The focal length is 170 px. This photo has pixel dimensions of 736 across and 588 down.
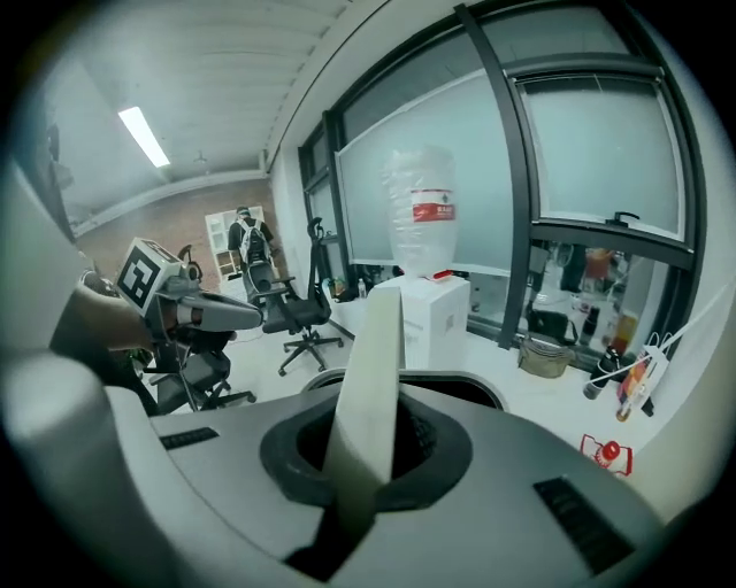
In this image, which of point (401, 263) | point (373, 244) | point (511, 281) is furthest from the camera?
point (373, 244)

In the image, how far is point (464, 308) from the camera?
663 mm

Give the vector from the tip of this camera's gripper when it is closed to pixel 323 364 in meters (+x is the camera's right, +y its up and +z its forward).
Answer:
(-0.415, -0.536, 1.308)

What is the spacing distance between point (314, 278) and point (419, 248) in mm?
932

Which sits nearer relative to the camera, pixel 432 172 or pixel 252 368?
pixel 432 172

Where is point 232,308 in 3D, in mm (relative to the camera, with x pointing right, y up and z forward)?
(-175, -15, 183)

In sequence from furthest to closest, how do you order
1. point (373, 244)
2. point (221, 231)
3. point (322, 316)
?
1. point (221, 231)
2. point (373, 244)
3. point (322, 316)

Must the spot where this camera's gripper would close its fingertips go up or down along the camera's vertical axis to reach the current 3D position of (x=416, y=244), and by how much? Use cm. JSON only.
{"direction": "up", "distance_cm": 23.3}

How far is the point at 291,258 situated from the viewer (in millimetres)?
2910

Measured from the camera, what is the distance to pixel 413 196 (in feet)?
1.62

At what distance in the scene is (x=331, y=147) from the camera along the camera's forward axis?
1.57 m

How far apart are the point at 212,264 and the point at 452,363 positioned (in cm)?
376.9

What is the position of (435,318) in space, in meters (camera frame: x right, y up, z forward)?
(0.205, -0.073, 0.548)

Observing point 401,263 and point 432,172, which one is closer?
point 432,172

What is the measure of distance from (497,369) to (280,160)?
355.6cm

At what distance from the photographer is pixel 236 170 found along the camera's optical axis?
2207 mm

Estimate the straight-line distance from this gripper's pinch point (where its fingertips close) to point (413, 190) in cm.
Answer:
55.9

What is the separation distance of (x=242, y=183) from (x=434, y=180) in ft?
12.03

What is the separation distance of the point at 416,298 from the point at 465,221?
0.69 meters

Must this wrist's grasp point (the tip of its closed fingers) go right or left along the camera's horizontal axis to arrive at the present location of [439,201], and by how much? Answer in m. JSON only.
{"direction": "right", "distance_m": 0.220}

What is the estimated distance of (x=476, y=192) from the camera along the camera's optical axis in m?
0.79

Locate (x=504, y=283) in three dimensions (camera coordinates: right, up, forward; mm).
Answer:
(755, 78, 857)

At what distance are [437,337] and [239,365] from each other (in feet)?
6.54

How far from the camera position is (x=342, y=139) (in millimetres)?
1566

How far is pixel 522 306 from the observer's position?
768mm

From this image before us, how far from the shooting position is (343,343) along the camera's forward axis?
1.77 m

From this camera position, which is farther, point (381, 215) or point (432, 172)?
point (381, 215)
